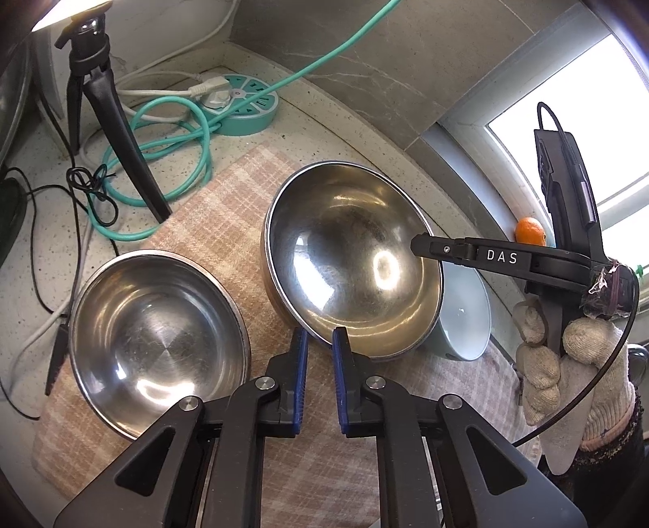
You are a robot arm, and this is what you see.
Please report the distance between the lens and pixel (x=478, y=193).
Around 12.8 inches.
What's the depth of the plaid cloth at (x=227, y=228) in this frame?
Around 7.8 inches.
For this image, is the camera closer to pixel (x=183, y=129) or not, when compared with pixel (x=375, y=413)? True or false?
False.
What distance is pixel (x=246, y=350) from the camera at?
Around 4.8 inches.
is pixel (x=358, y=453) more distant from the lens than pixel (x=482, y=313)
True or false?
False.
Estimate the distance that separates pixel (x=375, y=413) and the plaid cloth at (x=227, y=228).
Around 7.1 inches.
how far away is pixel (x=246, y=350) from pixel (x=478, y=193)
Around 15.4 inches.
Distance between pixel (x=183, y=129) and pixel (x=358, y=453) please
Around 15.9 inches.
